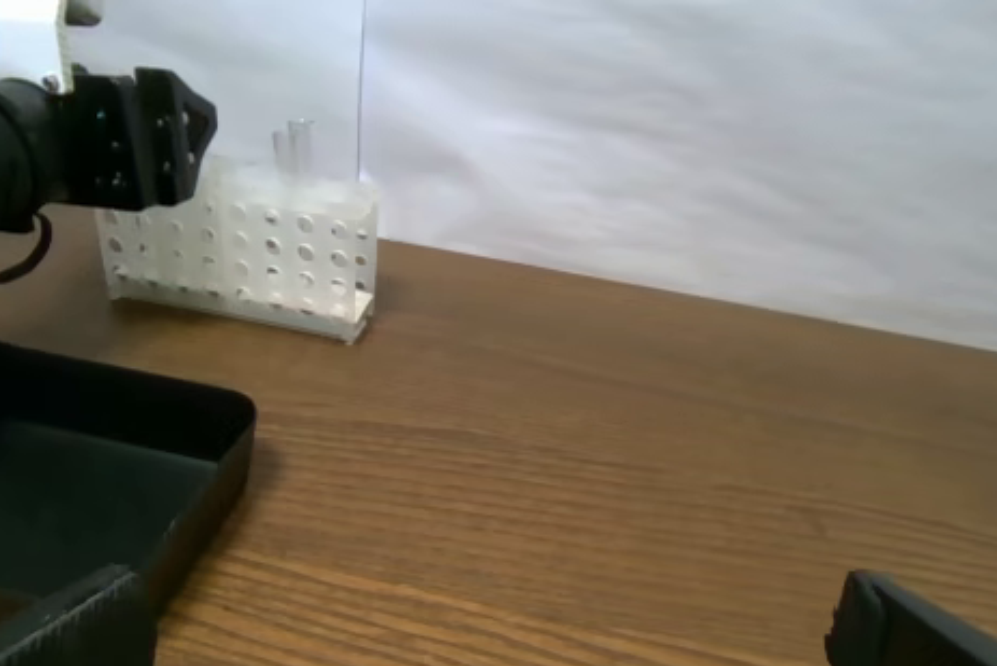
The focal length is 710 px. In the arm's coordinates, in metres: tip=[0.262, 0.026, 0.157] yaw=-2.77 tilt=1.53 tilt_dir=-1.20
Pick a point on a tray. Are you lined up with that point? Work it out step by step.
Tray: pixel (9, 462)
Spot straight below the gripper: below the picture
Gap right in the picture ≈ -0.224 m
Gap up in the picture ≈ 0.207 m
Picture right, in the arm's axes = (cos(yaw), sin(yaw)) = (cos(-2.77), sin(-2.77)) = (-0.932, -0.363)
Picture up, in the arm's axes = (-sin(yaw), cos(yaw)) = (0.363, -0.932)
Move = gap right × picture right + gap up × picture up = -0.224 × (-0.932, -0.363) + 0.207 × (0.363, -0.932) = (0.284, -0.112) m
Goal = tip + move = (0.262, 0.026) + (0.284, -0.112) = (0.546, -0.086) m
Distance to move = √(0.284² + (-0.112)²) = 0.305 m
Lined up (within 0.02 m)? 0.305 ≥ 0.02, so no
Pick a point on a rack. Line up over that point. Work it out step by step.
Rack: pixel (246, 253)
Spot straight below the gripper: below the picture
Gap right in the picture ≈ -0.157 m
Gap up in the picture ≈ 0.376 m
Picture right, in the arm's axes = (cos(yaw), sin(yaw)) = (cos(-2.77), sin(-2.77)) = (-0.932, -0.363)
Picture up, in the arm's axes = (-sin(yaw), cos(yaw)) = (0.363, -0.932)
Move = gap right × picture right + gap up × picture up = -0.157 × (-0.932, -0.363) + 0.376 × (0.363, -0.932) = (0.283, -0.293) m
Goal = tip + move = (0.262, 0.026) + (0.283, -0.293) = (0.545, -0.267) m
Distance to move = √(0.283² + (-0.293)²) = 0.407 m
Already lined up (within 0.02 m)? 0.407 ≥ 0.02, so no
